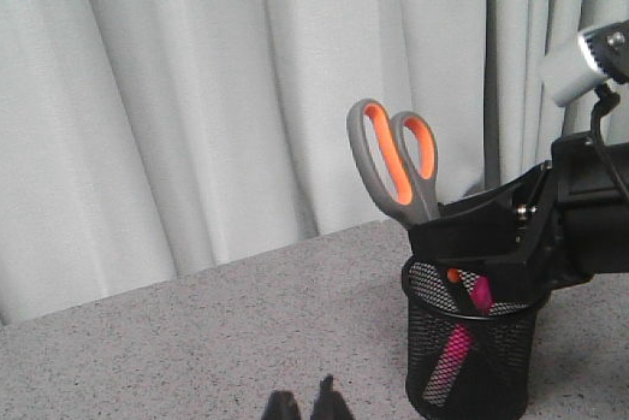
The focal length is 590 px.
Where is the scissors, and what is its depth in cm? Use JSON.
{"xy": [413, 205], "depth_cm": 35.1}
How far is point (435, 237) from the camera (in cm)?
33.2
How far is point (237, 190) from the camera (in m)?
0.55
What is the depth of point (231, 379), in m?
0.44
